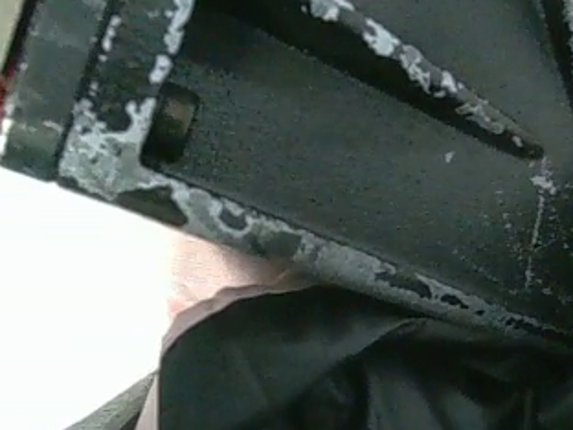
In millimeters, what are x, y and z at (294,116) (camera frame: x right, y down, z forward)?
(1, -11, 81)

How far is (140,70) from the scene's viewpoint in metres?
0.069

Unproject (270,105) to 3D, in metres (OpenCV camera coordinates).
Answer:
(-0.002, -0.012, 0.079)

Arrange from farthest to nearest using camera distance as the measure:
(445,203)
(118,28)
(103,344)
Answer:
(103,344), (445,203), (118,28)

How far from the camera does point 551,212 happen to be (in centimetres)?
10.0

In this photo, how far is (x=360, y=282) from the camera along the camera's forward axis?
8.6 cm

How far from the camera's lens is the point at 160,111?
0.238ft

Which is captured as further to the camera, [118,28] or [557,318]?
[557,318]

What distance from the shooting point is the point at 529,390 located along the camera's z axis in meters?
0.100

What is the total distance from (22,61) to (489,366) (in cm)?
7.2

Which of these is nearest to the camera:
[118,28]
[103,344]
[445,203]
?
[118,28]

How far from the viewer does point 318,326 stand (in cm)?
9.6

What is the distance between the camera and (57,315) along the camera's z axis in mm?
213

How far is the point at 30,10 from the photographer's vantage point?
70 mm

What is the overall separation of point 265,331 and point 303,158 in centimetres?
2.8

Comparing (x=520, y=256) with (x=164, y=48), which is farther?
(x=520, y=256)

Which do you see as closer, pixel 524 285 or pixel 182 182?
pixel 182 182

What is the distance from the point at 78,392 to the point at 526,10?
0.547 ft

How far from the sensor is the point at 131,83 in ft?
0.227

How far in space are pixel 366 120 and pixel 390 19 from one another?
0.012 metres

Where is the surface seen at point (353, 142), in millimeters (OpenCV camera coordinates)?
(8, -8, 85)
